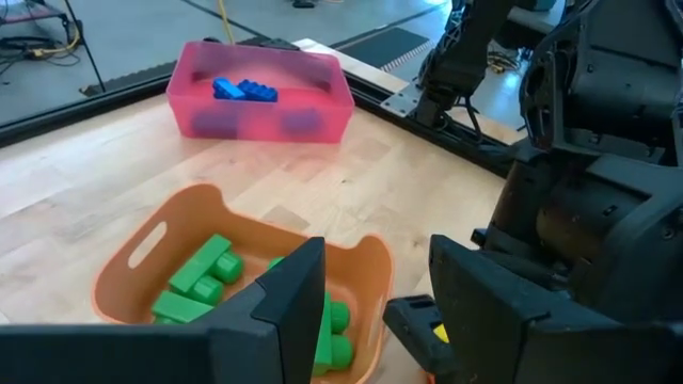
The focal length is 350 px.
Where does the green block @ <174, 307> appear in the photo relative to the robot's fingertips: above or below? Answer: Below
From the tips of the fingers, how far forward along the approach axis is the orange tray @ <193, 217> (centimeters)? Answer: 20.3 cm
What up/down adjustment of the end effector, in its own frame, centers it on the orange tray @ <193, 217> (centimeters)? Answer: Down 7.5 cm
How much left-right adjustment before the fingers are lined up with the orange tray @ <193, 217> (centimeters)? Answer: Left 15.4 cm
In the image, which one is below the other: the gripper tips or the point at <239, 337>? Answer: The point at <239, 337>
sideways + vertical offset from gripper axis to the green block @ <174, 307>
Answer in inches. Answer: Left 5.8 in, then down 4.8 in
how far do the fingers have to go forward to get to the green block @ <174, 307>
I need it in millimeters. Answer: 130 mm
